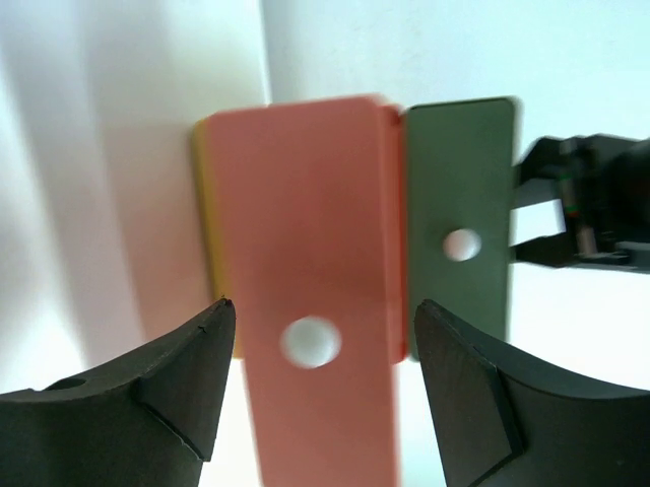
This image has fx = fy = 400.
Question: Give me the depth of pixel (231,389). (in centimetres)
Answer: 33.8 cm.

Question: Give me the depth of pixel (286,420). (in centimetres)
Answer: 18.3 cm.

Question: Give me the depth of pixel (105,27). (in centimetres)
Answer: 19.1 cm.

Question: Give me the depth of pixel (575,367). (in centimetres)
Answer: 65.6 cm.

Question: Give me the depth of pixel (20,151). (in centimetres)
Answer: 14.4 cm.

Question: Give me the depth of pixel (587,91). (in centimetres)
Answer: 53.4 cm.

